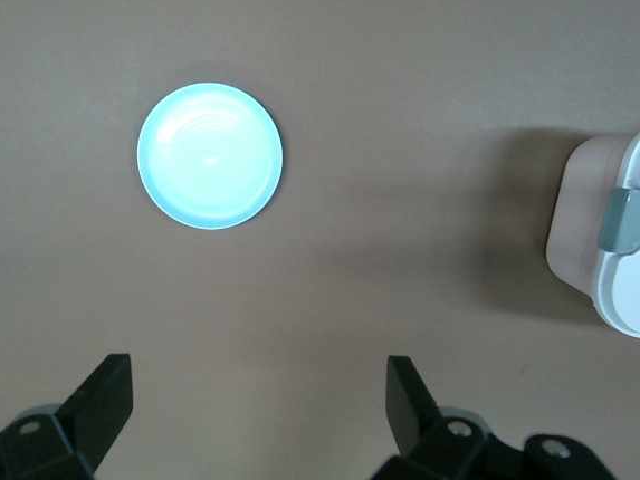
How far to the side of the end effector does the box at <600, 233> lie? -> right by 32.9 centimeters
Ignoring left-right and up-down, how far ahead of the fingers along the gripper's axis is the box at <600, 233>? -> 27.5 centimeters
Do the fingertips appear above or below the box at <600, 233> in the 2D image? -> below
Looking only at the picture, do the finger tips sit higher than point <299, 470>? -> yes
